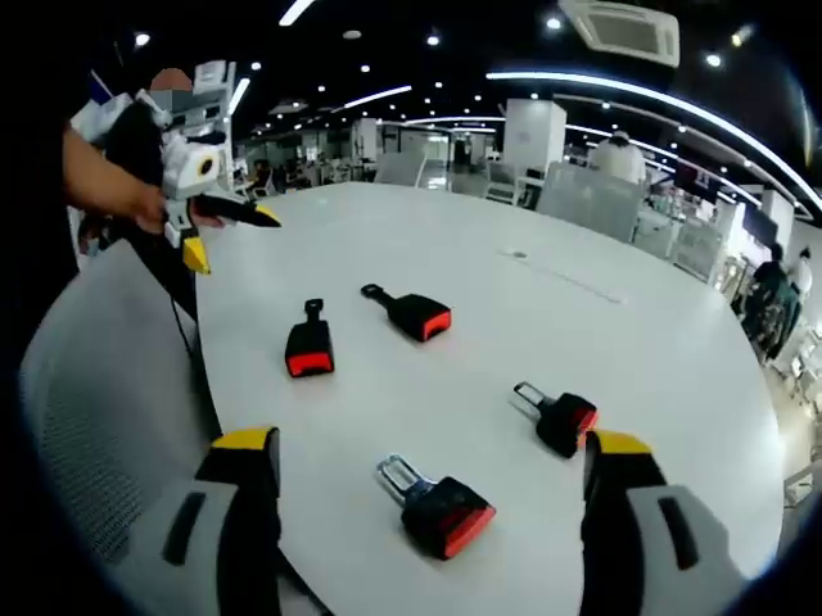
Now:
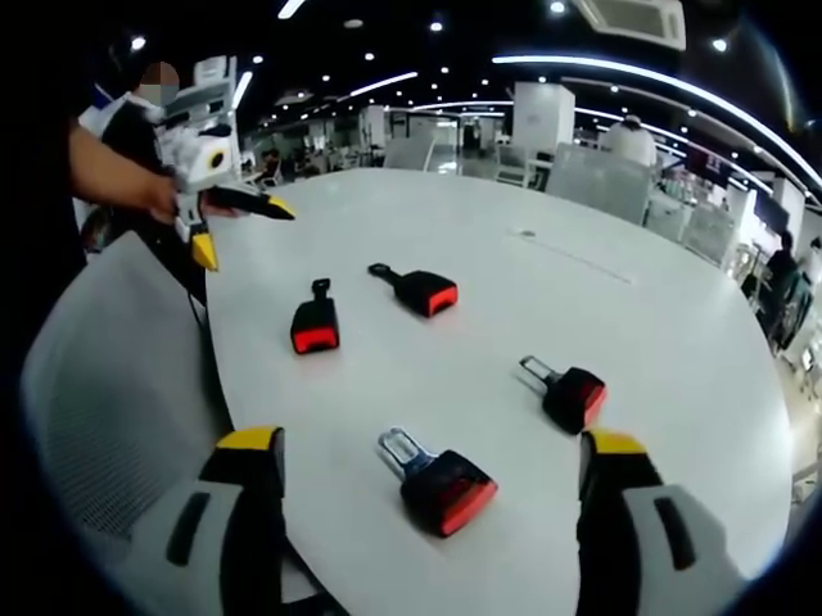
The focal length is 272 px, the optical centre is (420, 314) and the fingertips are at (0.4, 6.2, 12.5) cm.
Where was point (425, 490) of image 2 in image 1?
[426, 516]
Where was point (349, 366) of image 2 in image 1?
[345, 391]
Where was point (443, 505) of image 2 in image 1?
[444, 529]
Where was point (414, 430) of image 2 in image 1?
[411, 457]
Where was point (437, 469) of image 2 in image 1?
[436, 495]
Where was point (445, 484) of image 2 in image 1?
[444, 510]
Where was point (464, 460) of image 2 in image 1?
[463, 486]
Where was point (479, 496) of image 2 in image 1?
[478, 520]
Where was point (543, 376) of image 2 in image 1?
[537, 402]
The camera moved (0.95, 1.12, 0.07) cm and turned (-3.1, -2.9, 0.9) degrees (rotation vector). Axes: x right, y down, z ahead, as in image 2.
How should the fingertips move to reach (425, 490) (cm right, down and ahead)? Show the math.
In image 1: (426, 516)
Lens distortion: too large to triangulate
Estimated depth: about 14.0 cm
Right of the camera: about 0.3 cm
Down from the camera: about 10.7 cm
From the fingertips = (right, down, depth) - fingertips = (0.3, 10.7, 14.0) - (0.4, 6.2, 12.5) = (-0.1, 4.5, 1.5) cm
Is that point where the fingertips would close? no
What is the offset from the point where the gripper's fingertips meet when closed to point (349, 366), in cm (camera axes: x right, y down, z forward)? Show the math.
In image 1: (345, 391)
Lens distortion: too large to triangulate
Estimated depth: about 25.6 cm
Right of the camera: about -6.9 cm
Down from the camera: about 5.1 cm
From the fingertips = (right, down, depth) - fingertips = (-6.9, 5.1, 25.6) - (0.4, 6.2, 12.5) = (-7.3, -1.1, 13.1) cm
Is that point where the fingertips would close? no
